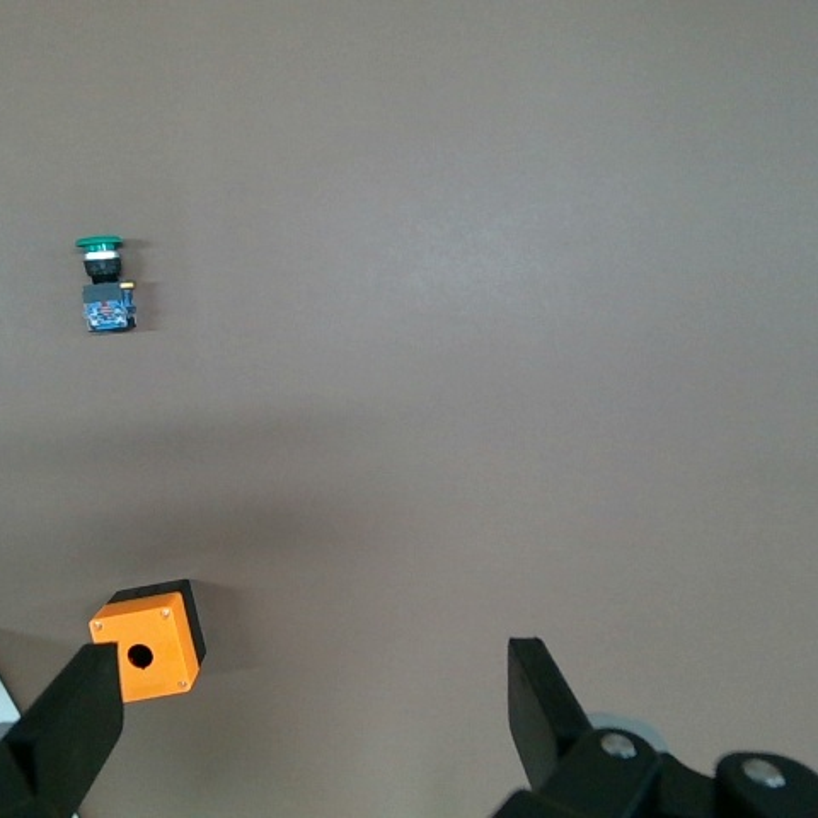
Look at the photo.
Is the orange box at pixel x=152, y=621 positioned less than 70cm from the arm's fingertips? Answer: yes
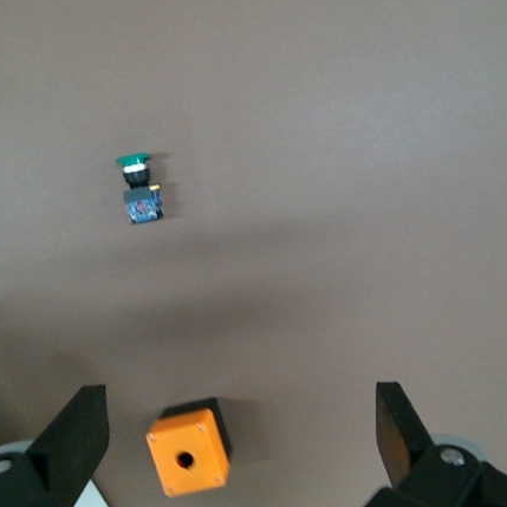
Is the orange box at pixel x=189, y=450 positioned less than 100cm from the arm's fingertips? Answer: yes
